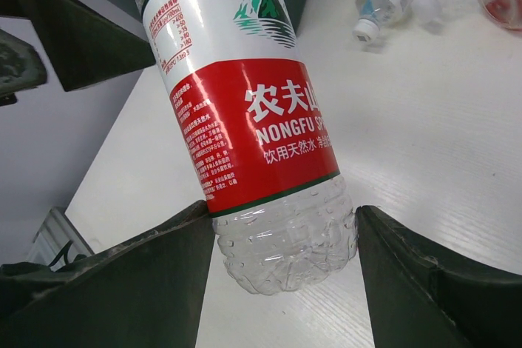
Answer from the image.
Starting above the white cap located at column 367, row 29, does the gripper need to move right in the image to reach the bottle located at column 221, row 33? no
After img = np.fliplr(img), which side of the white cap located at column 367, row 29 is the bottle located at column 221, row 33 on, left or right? right
